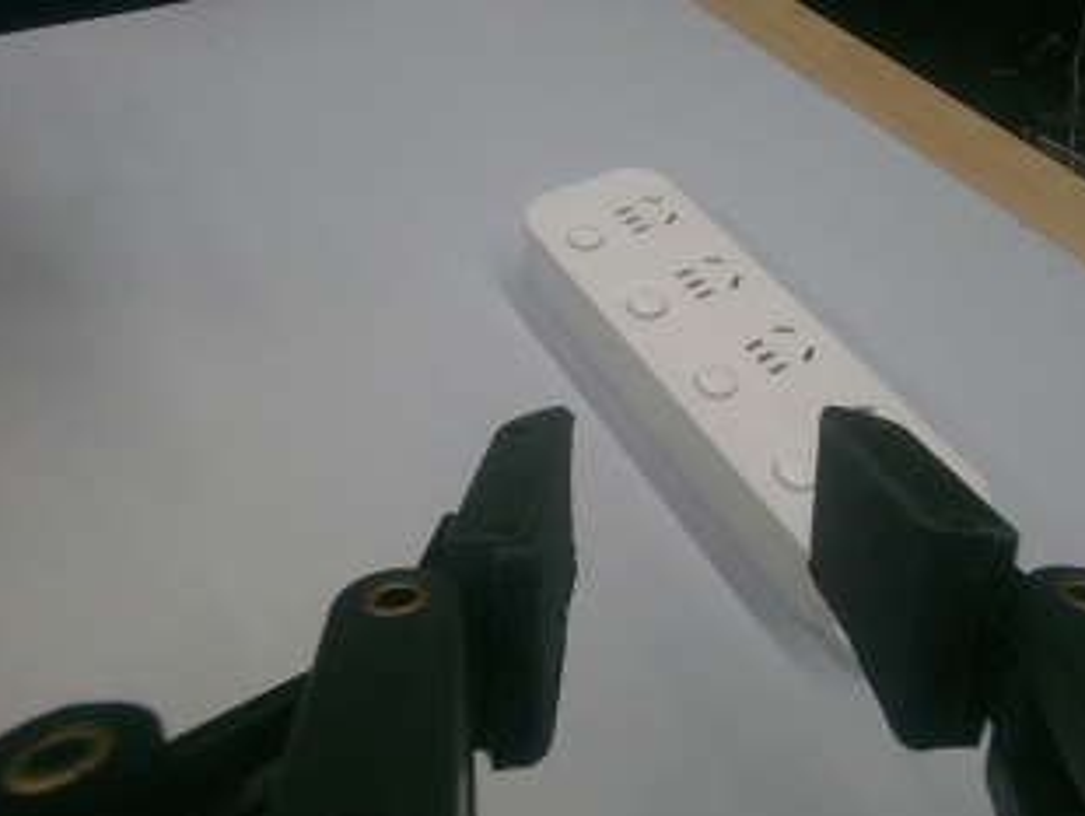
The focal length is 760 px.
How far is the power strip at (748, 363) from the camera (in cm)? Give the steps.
Real span ≈ 7.2 cm
Edges: (665, 450), (801, 309)
Span in pixels = √((801 − 665)² + (450 − 309)²) = 196 px
Distance = focal length × real span / span in pixels = 760 × 7.2 / 196 = 27.9 cm
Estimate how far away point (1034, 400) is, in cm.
30.3
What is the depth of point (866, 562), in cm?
8.6
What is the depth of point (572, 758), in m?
0.211
